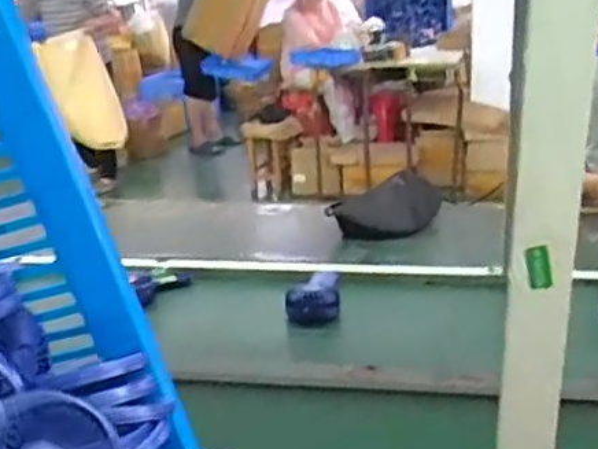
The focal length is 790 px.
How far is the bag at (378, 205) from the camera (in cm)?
162.6
